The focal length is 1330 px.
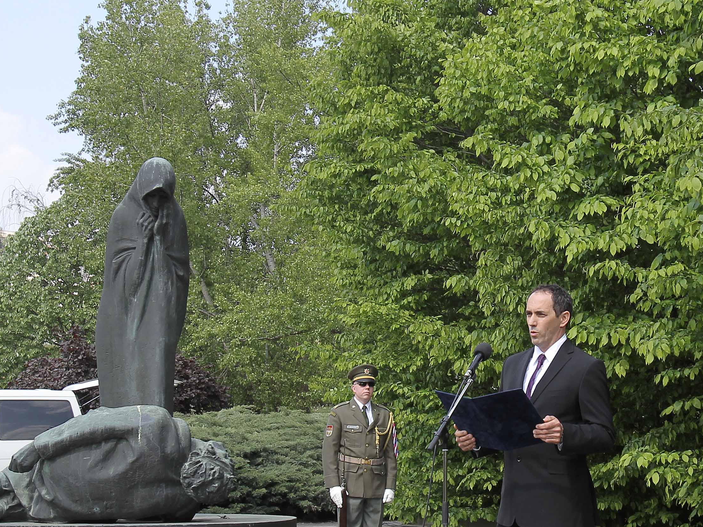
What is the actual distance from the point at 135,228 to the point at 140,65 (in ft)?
99.2

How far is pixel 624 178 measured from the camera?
38.1ft

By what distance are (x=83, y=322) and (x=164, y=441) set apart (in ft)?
101

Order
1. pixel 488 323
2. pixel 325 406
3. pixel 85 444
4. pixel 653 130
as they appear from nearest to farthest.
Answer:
pixel 85 444, pixel 653 130, pixel 488 323, pixel 325 406

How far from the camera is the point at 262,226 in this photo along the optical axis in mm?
37214

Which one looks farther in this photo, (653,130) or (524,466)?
(653,130)

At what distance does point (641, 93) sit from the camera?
11963 mm

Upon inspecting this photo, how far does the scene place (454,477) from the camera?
15.3 meters

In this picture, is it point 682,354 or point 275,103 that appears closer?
point 682,354

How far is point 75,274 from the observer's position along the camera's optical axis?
40.1 meters

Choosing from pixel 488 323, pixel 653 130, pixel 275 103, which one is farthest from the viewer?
pixel 275 103

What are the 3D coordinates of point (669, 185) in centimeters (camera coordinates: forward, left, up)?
(947, -229, 56)

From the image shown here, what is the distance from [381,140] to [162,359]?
24.3ft

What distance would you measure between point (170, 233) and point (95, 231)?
96.0 feet

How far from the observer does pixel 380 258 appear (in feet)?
56.9

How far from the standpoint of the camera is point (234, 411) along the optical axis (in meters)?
22.3

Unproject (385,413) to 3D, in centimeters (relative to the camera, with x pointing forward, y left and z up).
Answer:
(1129, -29, -127)

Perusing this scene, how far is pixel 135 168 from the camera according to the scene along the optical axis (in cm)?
3684

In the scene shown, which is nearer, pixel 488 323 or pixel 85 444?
pixel 85 444

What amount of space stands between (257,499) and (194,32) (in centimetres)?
2429

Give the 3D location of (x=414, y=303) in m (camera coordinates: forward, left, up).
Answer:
(16.70, -0.80, -0.50)

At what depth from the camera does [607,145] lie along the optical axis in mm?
12381

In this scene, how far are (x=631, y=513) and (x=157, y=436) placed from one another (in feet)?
23.5
